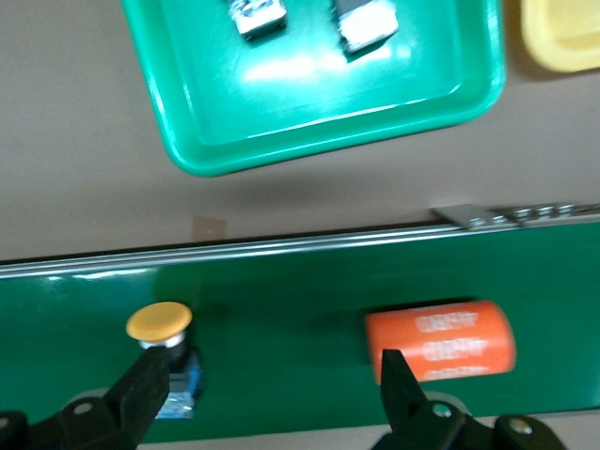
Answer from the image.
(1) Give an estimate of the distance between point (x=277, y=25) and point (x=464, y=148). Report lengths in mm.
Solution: Somewhere around 174 mm.
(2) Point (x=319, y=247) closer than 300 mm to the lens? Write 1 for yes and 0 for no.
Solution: 1
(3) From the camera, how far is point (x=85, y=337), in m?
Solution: Maybe 0.257 m.
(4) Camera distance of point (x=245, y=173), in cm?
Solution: 30.1 cm from the camera.
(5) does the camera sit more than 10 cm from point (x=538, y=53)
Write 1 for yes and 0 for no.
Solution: 1
